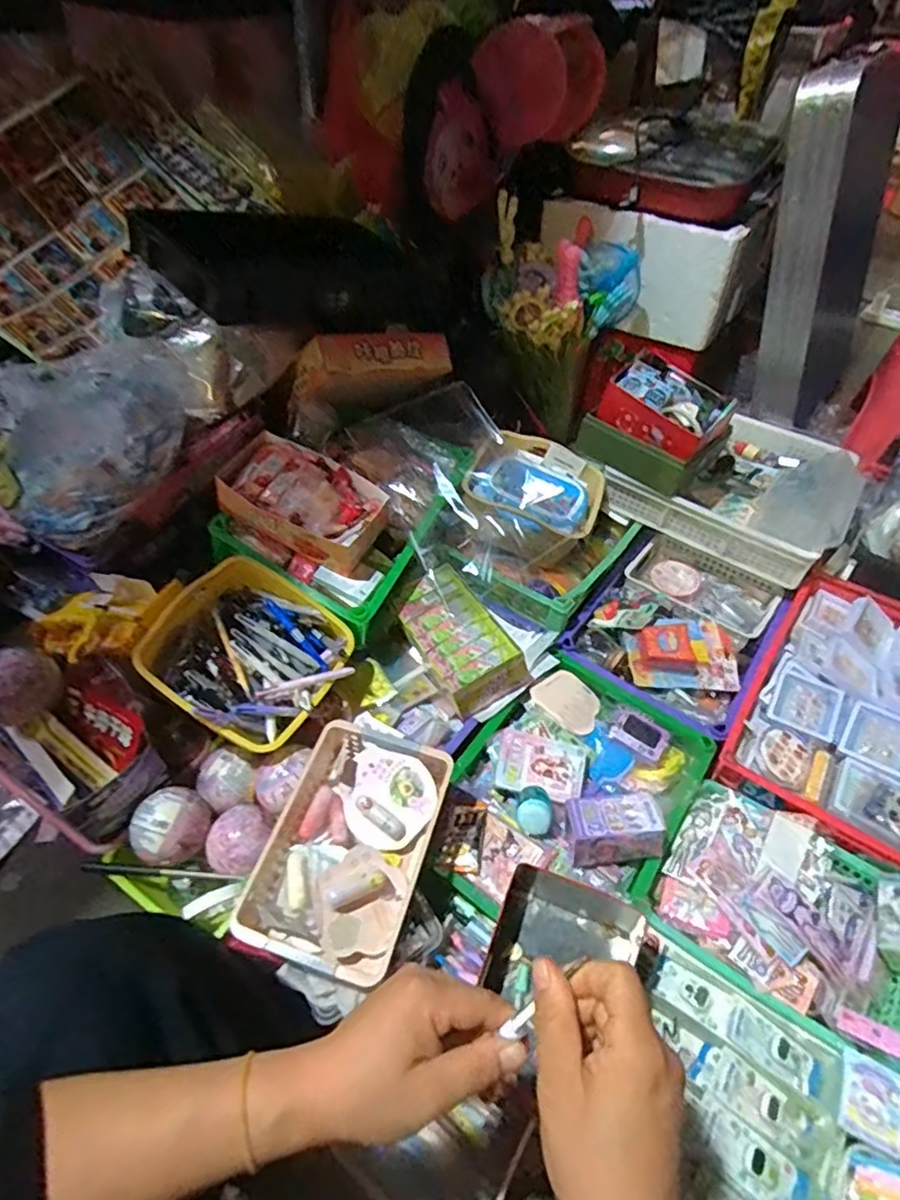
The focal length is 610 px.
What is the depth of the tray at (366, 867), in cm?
74.1
